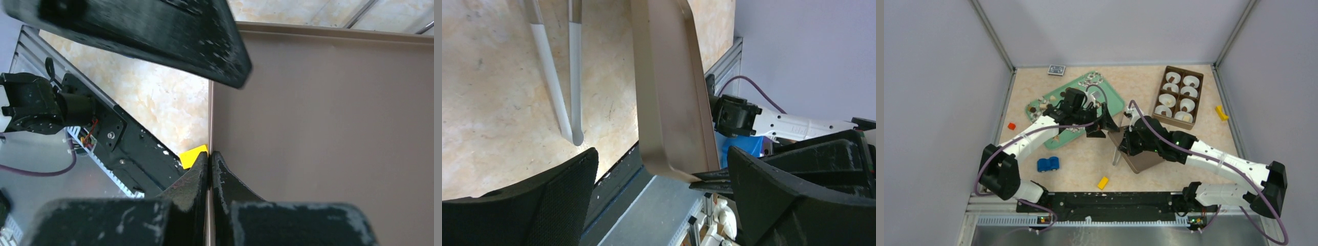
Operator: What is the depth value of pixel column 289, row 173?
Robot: 0.163 m
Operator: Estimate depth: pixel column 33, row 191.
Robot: 0.560 m
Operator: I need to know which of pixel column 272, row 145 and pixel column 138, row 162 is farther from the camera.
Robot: pixel column 138, row 162
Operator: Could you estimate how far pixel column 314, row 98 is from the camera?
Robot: 0.157 m
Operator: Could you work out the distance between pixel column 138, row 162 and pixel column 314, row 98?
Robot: 0.340 m
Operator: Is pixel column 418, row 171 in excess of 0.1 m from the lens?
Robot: yes
